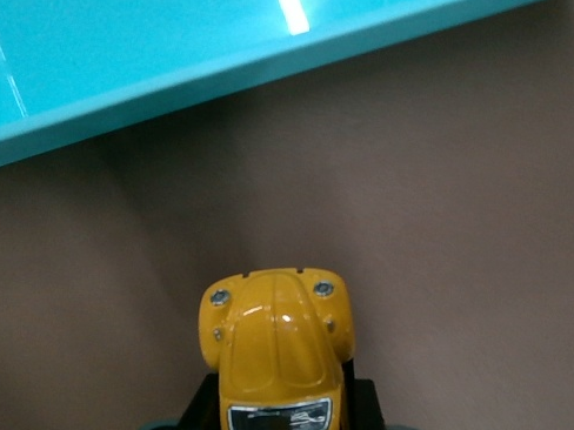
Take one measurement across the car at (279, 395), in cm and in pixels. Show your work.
Real size ≈ 3.8 cm
Opposite edges: (219, 396), (346, 395)
Apparent size = √((346 - 219)² + (396 - 395)²) = 127 px
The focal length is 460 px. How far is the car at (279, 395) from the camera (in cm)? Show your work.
Depth = focal length · real size / apparent size = 460 · 3.8 / 127 = 13.8 cm
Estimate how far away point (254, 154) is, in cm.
23.1
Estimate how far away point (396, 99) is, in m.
0.230
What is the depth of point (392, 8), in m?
0.130
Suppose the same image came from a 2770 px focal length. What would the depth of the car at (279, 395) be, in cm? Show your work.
Depth = focal length · real size / apparent size = 2770 · 3.8 / 127 = 82.9 cm
